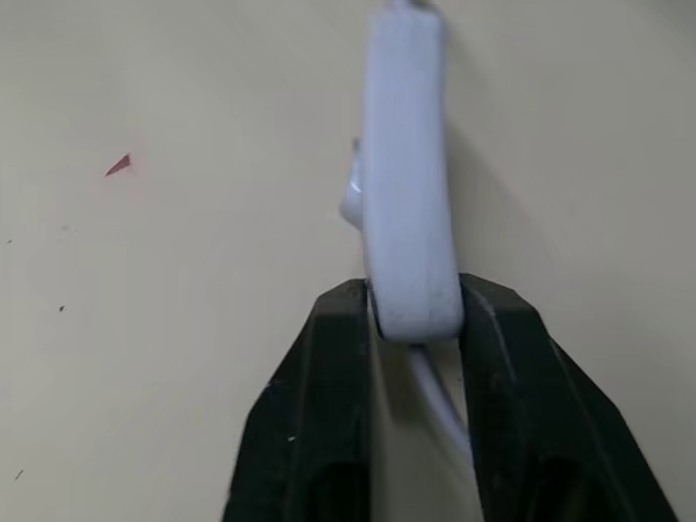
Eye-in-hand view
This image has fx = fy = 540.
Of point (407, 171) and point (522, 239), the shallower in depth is point (407, 171).
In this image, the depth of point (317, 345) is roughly 7.2 centimeters.
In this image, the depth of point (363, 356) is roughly 7.0 centimeters.
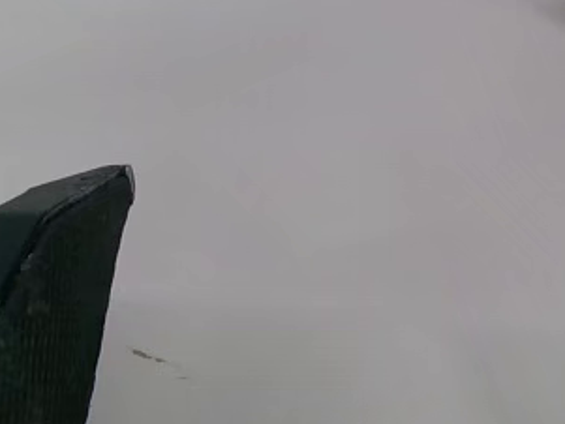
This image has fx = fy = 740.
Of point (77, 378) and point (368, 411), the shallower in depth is point (77, 378).
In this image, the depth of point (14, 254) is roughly 7.2 centimeters.
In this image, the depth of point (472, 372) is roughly 15.5 centimeters.
